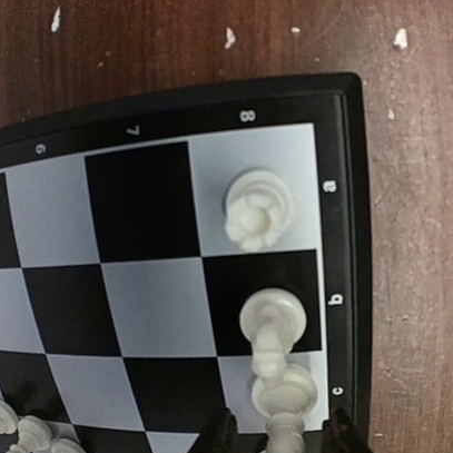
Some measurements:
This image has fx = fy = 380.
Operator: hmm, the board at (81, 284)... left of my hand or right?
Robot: left
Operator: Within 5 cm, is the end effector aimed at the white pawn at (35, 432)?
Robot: nope
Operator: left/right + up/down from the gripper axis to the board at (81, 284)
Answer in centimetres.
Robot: left by 6.1; up by 2.9
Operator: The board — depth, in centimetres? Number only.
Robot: 10.4
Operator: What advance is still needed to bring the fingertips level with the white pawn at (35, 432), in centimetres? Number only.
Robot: 0.5
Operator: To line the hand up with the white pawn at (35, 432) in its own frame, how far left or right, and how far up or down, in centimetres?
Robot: left by 9.5; down by 3.0
